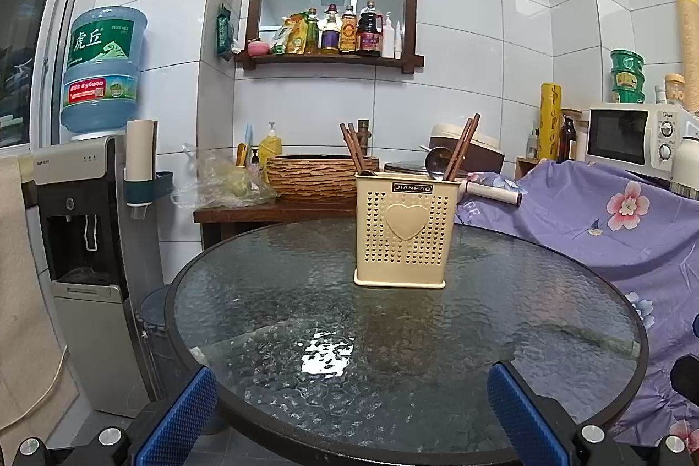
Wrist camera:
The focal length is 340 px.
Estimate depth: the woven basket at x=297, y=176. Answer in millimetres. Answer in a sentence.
The camera depth at the woven basket at x=297, y=176 is 986 mm.
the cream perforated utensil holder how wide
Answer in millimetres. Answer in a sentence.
The true width of the cream perforated utensil holder is 131 mm.
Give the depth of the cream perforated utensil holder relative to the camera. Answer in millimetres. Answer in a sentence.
The cream perforated utensil holder lies at roughly 444 mm from the camera.
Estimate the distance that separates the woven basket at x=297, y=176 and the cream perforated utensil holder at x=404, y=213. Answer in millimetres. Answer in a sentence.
The real-world distance between the woven basket at x=297, y=176 and the cream perforated utensil holder at x=404, y=213 is approximately 626 mm.
